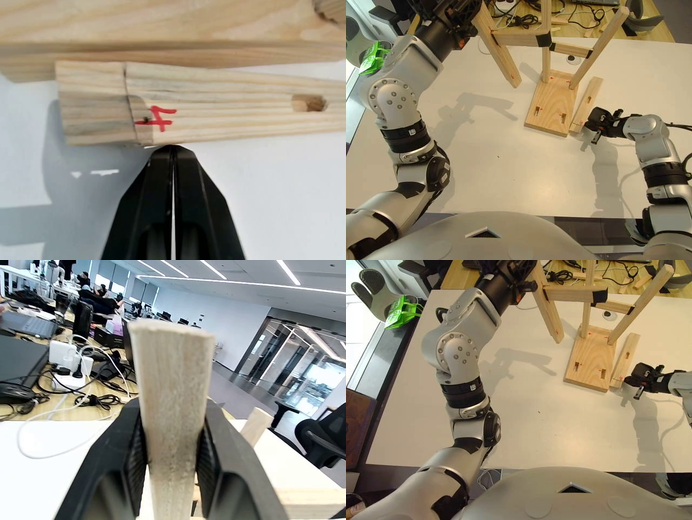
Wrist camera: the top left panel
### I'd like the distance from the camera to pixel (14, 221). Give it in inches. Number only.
3.0

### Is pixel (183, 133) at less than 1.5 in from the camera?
No

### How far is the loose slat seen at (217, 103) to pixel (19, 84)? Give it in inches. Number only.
4.1

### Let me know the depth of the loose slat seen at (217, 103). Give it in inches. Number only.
3.7

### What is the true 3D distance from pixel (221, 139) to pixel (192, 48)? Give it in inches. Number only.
2.0

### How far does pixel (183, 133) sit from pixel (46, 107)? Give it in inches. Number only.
2.8

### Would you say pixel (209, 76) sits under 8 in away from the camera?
Yes

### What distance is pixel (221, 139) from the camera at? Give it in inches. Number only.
3.7

